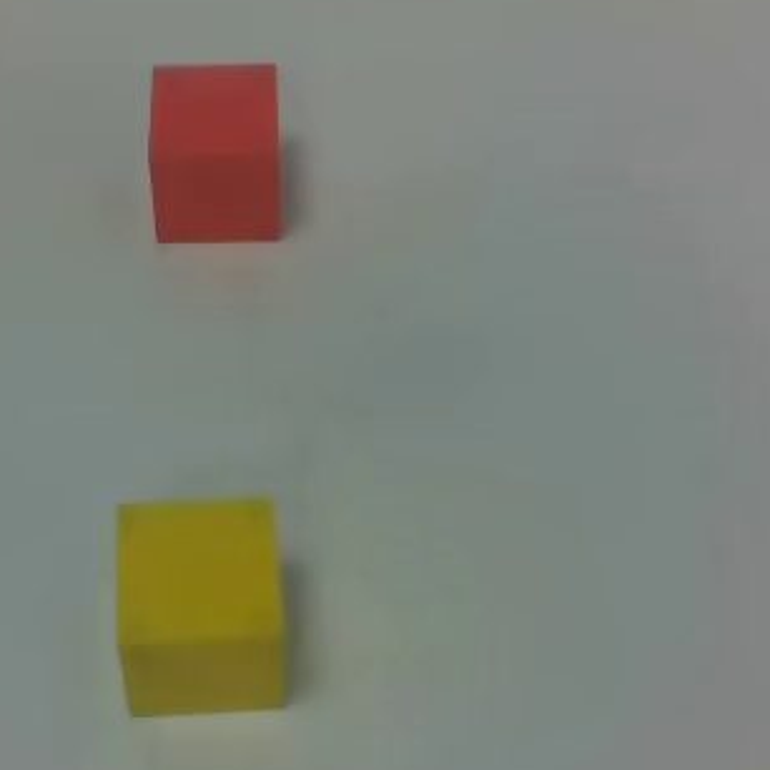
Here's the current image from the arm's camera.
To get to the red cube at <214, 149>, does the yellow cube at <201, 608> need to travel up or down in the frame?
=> Up
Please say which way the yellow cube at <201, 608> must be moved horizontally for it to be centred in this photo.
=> Right
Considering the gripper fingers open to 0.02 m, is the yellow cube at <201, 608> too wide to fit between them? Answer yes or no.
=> Yes
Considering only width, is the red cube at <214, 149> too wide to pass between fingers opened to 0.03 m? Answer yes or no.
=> Yes
